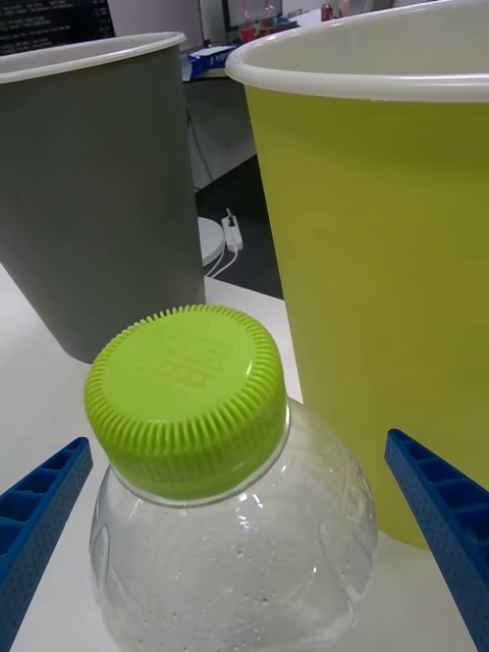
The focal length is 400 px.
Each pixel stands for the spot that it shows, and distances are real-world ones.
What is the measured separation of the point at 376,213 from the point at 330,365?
0.251 feet

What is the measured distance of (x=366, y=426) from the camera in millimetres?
167

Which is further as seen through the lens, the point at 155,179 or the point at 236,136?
the point at 236,136

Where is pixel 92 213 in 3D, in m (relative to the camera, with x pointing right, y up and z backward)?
(-0.097, 0.076, -0.263)

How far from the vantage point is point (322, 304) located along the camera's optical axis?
0.465 ft

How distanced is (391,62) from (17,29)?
1.491m

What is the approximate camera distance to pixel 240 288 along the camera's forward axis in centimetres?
43.3

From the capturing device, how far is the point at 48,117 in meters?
0.217

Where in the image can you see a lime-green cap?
(183,397)

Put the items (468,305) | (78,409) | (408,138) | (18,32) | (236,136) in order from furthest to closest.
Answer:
(236,136) > (18,32) > (78,409) > (468,305) > (408,138)

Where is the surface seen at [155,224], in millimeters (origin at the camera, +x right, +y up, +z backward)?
(-62, 77, -295)

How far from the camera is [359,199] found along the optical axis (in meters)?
0.101

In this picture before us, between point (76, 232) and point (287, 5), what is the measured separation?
3123mm

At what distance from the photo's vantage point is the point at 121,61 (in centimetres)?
22.2

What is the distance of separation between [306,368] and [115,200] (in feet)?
0.562

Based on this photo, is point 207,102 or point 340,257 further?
point 207,102

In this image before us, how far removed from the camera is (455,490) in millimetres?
111

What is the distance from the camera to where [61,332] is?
1.150 feet
